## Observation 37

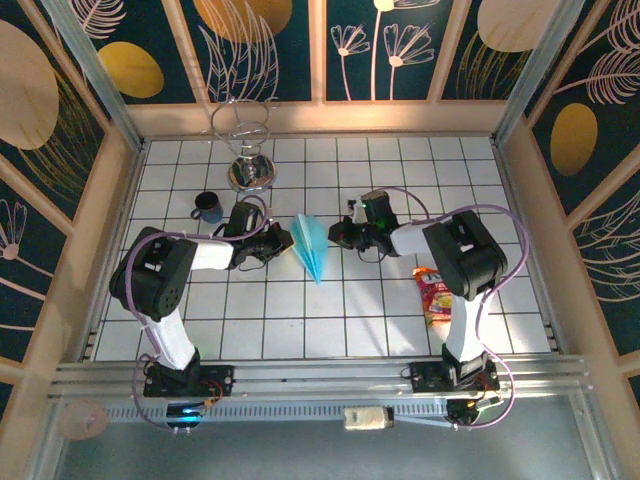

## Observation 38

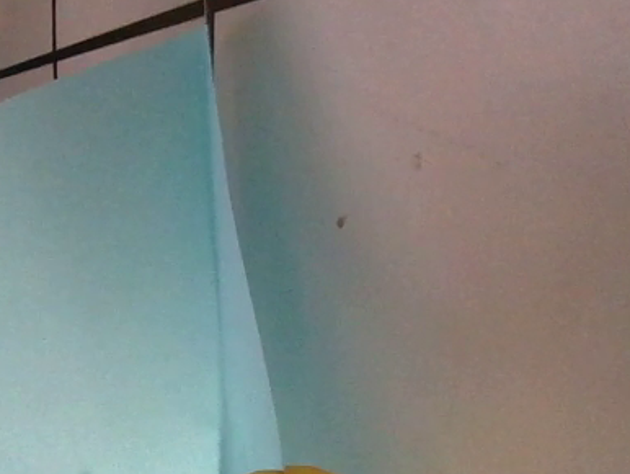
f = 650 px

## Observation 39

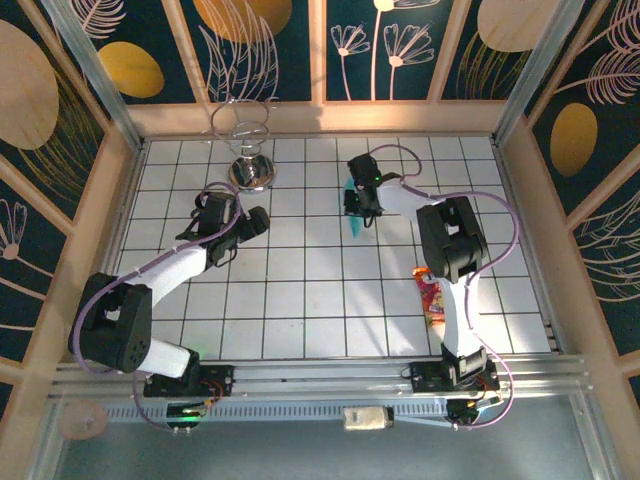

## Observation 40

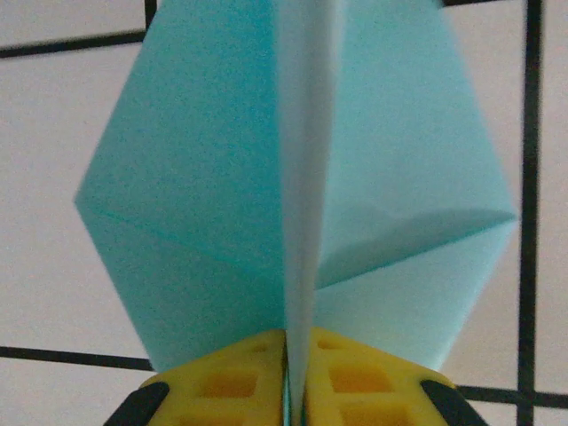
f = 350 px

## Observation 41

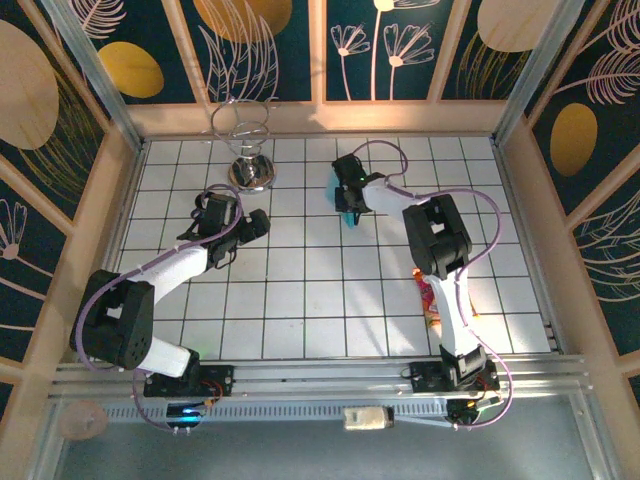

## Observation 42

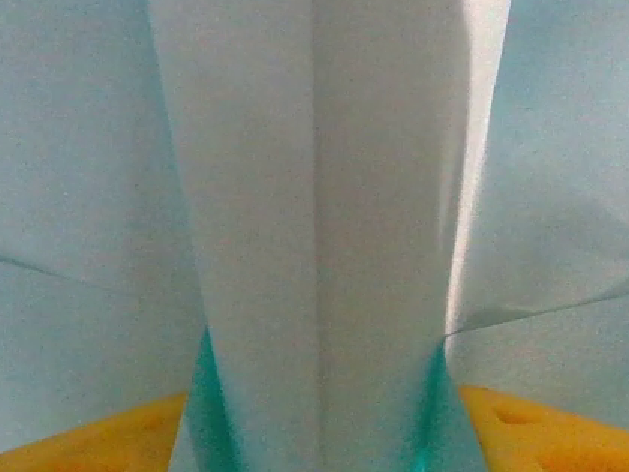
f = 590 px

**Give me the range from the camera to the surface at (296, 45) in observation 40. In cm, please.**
9.3

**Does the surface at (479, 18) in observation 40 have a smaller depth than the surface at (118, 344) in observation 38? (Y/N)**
Y

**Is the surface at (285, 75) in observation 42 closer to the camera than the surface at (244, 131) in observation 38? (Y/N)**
Y

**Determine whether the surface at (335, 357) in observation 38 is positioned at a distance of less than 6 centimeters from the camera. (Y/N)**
N

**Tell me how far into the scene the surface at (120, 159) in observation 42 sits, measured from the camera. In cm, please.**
9.5

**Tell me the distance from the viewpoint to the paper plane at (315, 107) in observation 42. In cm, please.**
8.4

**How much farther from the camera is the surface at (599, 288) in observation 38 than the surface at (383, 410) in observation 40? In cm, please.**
2.2

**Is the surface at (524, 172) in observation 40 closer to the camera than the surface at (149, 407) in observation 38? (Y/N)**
Y

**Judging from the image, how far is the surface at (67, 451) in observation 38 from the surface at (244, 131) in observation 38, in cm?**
7.3

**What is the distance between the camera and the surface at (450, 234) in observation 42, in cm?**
9.1

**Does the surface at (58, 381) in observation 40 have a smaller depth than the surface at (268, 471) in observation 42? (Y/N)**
N

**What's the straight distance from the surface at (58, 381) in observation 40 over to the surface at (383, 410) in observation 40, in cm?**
11.4

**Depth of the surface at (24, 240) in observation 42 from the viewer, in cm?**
9.6

